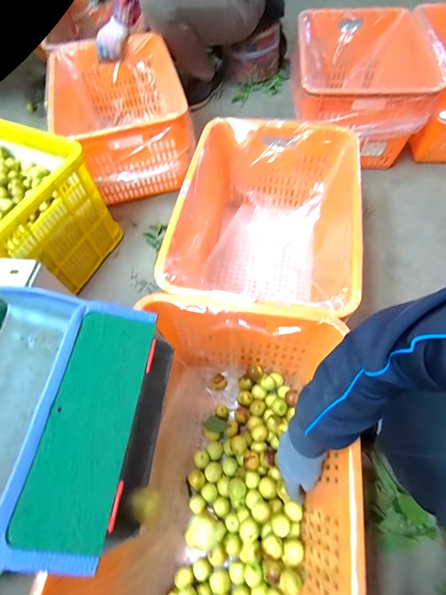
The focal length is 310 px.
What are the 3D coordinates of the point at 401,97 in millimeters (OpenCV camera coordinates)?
(488, -547, 847)

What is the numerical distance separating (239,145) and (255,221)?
23.5 centimetres

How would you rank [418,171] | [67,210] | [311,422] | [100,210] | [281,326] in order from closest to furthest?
[311,422] → [281,326] → [67,210] → [100,210] → [418,171]

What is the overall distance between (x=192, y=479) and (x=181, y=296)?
14.49 inches

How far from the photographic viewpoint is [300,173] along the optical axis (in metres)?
0.87

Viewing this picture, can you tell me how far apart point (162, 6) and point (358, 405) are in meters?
1.26

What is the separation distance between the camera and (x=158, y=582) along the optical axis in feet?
1.95

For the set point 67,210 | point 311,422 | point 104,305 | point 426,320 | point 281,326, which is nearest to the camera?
point 426,320

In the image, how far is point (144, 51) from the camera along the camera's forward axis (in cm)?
109.4

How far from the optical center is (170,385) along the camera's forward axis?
69.9cm

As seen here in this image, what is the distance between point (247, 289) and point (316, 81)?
2.665 ft

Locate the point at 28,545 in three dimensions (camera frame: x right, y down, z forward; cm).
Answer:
(-16.2, 20.6, 25.8)

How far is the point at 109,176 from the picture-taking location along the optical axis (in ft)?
3.06

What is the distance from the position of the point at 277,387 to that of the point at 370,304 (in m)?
0.36

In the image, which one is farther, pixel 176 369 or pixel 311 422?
pixel 176 369

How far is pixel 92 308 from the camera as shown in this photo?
35.4cm

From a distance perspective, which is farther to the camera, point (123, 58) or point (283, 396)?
point (123, 58)

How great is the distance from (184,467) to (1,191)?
0.77m

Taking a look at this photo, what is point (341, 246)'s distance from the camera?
2.102 ft

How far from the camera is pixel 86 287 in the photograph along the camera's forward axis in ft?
2.95

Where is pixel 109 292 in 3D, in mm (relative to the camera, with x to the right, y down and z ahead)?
(-321, -15, 876)

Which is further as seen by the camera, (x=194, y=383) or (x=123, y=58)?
(x=123, y=58)

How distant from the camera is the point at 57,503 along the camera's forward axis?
0.28 meters
